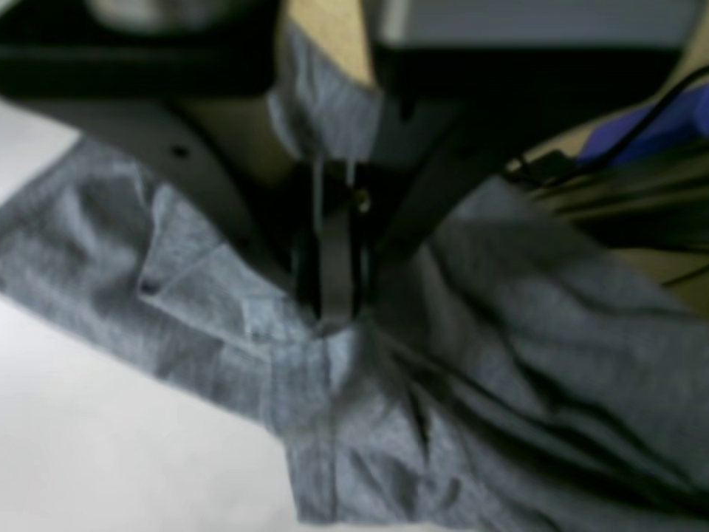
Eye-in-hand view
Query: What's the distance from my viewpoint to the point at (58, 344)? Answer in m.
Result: Maybe 0.199 metres.
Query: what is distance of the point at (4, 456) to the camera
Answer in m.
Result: Maybe 0.197 metres.
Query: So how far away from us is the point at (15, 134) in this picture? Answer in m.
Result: I'd say 0.195 metres.
